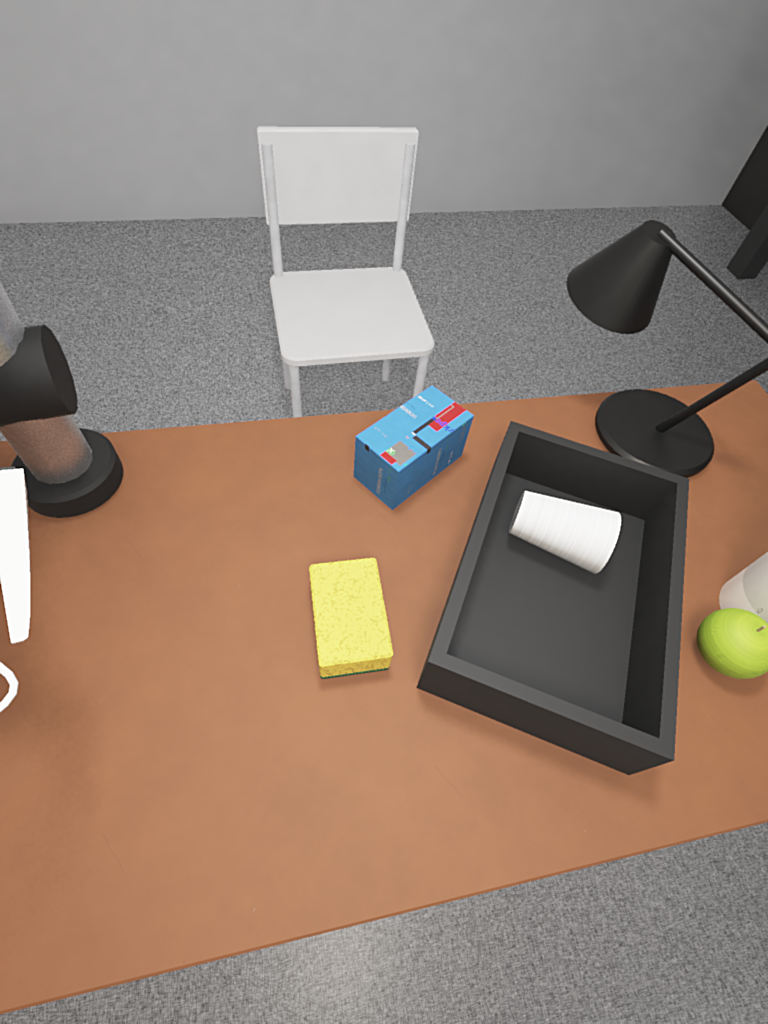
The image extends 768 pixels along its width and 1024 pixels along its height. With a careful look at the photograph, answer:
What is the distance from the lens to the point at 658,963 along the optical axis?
44.09 inches

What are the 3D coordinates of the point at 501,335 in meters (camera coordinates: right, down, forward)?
(0.515, -0.774, 2.302)

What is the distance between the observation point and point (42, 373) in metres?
0.443

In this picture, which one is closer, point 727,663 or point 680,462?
point 727,663

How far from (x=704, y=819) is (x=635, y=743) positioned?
122 millimetres

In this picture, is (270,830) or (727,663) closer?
(270,830)

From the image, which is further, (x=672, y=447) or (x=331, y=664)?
(x=672, y=447)

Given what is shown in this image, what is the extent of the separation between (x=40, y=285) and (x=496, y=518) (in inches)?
97.82

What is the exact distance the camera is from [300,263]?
2491mm

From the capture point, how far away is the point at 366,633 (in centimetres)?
47.6

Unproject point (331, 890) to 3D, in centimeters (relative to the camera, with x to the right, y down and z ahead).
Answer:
(-4.0, 28.8, 40.0)

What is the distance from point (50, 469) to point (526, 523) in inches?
19.16

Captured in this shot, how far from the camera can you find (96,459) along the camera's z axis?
56.8 centimetres

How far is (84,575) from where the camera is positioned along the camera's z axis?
1.735ft

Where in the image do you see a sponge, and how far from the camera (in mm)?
(349, 618), 483 mm

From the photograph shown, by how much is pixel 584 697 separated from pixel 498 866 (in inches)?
6.50

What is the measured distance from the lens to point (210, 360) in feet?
6.771

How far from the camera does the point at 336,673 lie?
1.578ft
